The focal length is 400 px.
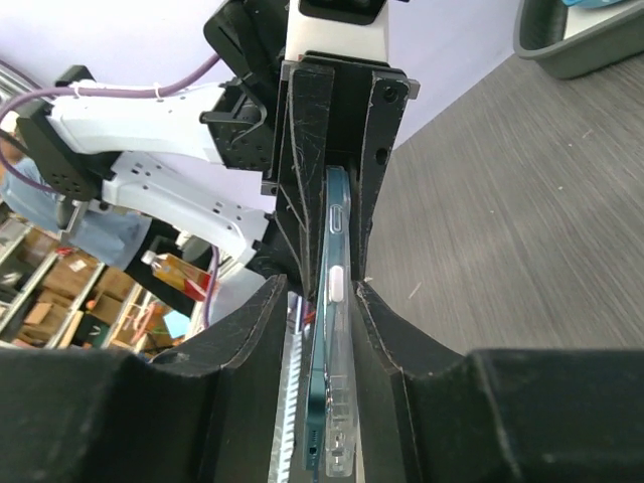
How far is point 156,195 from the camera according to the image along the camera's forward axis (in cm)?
46.1

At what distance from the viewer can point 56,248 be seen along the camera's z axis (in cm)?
339.5

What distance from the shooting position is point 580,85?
442 mm

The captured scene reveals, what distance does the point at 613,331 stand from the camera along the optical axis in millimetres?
287

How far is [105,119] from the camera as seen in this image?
368 millimetres

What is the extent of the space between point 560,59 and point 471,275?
255 millimetres

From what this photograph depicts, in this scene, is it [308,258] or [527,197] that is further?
[527,197]

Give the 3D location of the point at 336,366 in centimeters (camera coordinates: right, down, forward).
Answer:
(0.4, 4.2, 13.1)

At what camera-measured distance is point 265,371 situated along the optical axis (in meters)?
0.095

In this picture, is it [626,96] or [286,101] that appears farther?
[626,96]

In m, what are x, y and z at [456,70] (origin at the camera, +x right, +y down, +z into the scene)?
(0.225, -0.288, 0.663)

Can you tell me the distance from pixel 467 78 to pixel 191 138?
0.519m

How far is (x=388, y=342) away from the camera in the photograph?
0.085 meters

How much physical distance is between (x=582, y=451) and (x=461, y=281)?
0.414 meters

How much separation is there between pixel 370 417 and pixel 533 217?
37.6cm

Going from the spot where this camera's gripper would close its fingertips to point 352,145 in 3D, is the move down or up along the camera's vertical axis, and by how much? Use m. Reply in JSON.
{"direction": "up", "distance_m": 0.073}

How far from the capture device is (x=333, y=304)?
14.7 centimetres

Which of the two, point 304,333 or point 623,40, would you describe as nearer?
point 623,40

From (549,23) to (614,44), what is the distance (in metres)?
0.142

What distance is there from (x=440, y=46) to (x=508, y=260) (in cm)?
41.8

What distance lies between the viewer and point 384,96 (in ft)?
0.689

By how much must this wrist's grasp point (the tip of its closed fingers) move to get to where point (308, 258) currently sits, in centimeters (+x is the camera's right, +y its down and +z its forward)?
(-0.5, -0.9, 6.2)

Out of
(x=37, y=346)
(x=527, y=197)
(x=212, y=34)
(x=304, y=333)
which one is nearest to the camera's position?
(x=212, y=34)

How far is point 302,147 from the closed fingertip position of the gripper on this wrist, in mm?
91

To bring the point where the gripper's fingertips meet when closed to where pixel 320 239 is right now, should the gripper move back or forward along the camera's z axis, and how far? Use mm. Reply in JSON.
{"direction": "forward", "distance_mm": 58}

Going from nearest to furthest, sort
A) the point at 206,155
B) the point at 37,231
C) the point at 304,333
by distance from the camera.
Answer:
1. the point at 206,155
2. the point at 304,333
3. the point at 37,231

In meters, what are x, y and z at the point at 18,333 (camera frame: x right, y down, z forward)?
(-2.305, 0.699, 2.947)
